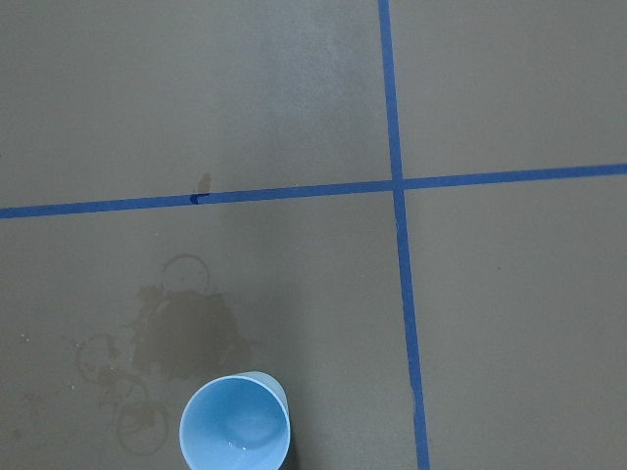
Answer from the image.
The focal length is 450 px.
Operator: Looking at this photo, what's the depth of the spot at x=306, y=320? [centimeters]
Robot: 40.3 centimeters
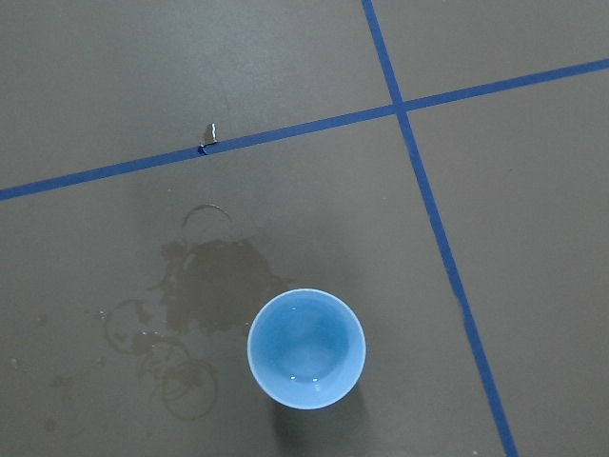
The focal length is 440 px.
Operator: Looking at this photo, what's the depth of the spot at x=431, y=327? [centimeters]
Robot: 37.5 centimeters
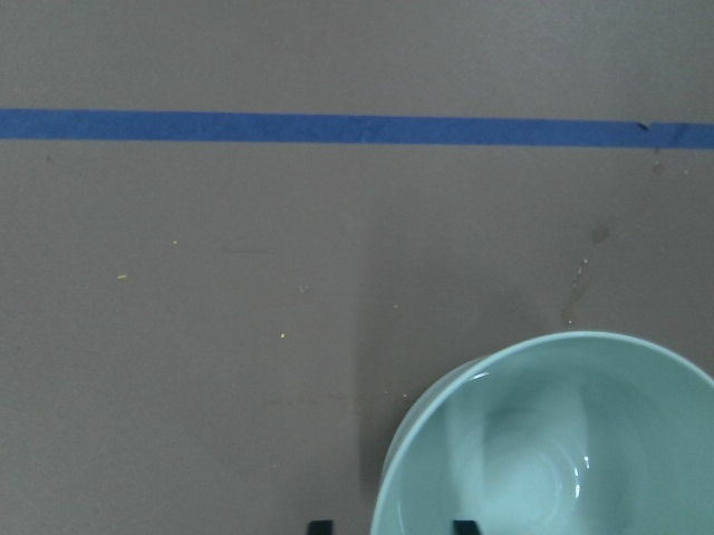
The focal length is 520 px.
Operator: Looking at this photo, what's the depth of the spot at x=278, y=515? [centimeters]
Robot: 17.7 centimeters
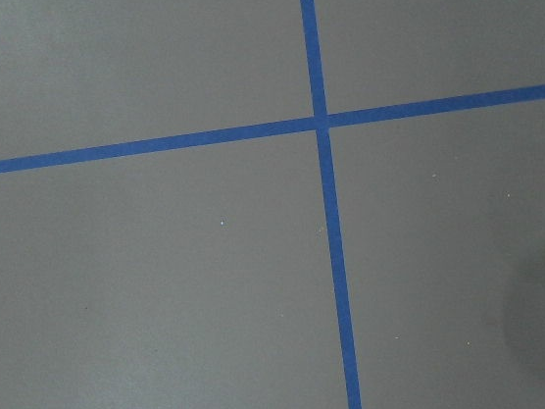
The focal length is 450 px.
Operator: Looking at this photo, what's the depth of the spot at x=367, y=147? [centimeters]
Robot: 34.5 centimeters
